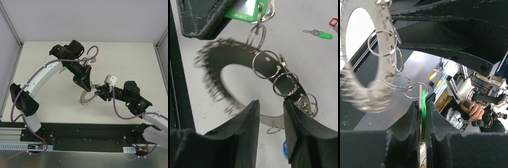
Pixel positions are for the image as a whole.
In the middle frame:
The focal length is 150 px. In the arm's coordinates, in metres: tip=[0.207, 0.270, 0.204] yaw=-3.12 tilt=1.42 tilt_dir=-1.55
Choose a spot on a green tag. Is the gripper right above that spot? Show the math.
Green tag: pixel (324, 35)
Where the gripper would land: (268, 141)
Error right in the image ≈ 0.172 m
Error up in the image ≈ 0.318 m
Image right, in the arm's axes = (cos(yaw), sin(yaw)) = (cos(-3.12), sin(-3.12)) = (-1.000, -0.022)
Image up, in the arm's axes = (-sin(yaw), cos(yaw)) = (0.022, -1.000)
Move = error right × image right + error up × image up = 0.172 × (-1.000, -0.022) + 0.318 × (0.022, -1.000) = (-0.165, -0.322) m
Goal = tip + move = (0.207, 0.270) + (-0.165, -0.322) = (0.042, -0.052) m
Length of the move = √((-0.165)² + (-0.322)²) = 0.362 m
Lined up (within 0.02 m)? 0.362 ≥ 0.02, so no
